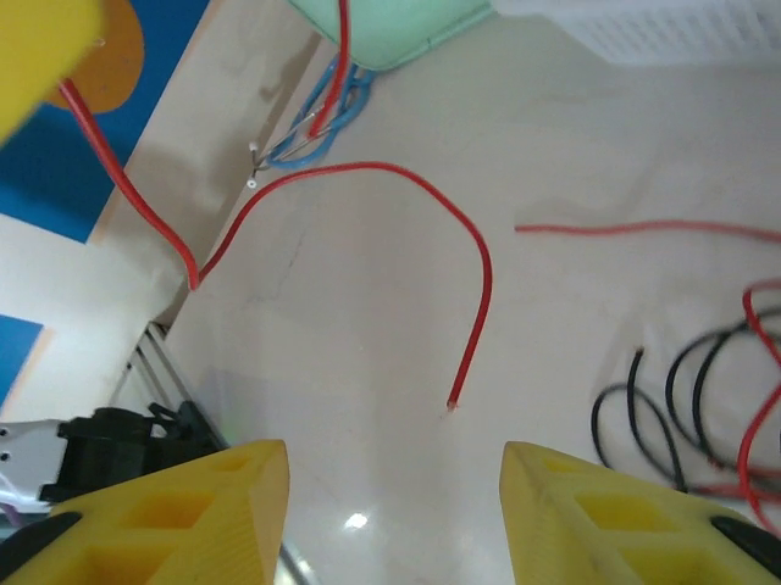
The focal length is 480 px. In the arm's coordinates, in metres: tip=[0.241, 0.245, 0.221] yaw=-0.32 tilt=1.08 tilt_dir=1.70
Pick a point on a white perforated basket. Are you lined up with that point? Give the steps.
White perforated basket: at (627, 31)
Spot straight below the gripper: (655, 502)
Error right in the image ≈ 0.053 m (measured in the arm's xy plane; from this camera angle, the point appears left of the landing spot)
Error up in the image ≈ 0.242 m
Image right, in the arm's axes = (cos(yaw), sin(yaw)) = (cos(-0.32), sin(-0.32)) = (0.949, -0.315)
Image up, in the arm's axes = (-sin(yaw), cos(yaw)) = (0.315, 0.949)
Move = error right * image right + error up * image up = 0.053 * (0.949, -0.315) + 0.242 * (0.315, 0.949) = (0.127, 0.213) m
Target = tip + move = (0.241, 0.245) + (0.127, 0.213) = (0.368, 0.458) m
Length of the move = sqrt(0.127^2 + 0.213^2) = 0.248 m
Lined up (within 0.02 m)? 0.248 >= 0.02, so no
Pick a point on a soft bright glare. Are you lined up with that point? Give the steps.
Soft bright glare: at (356, 521)
Spot straight below the gripper: (655, 502)
Error right in the image ≈ -0.206 m
Error up in the image ≈ -0.008 m
Image right, in the arm's axes = (cos(yaw), sin(yaw)) = (cos(-0.32), sin(-0.32)) = (0.949, -0.315)
Image up, in the arm's axes = (-sin(yaw), cos(yaw)) = (0.315, 0.949)
Move = error right * image right + error up * image up = -0.206 * (0.949, -0.315) + (-0.008) * (0.315, 0.949) = (-0.198, 0.057) m
Target = tip + move = (0.241, 0.245) + (-0.198, 0.057) = (0.043, 0.302) m
Length of the move = sqrt((-0.198)^2 + 0.057^2) = 0.206 m
Lined up (within 0.02 m)? 0.206 >= 0.02, so no
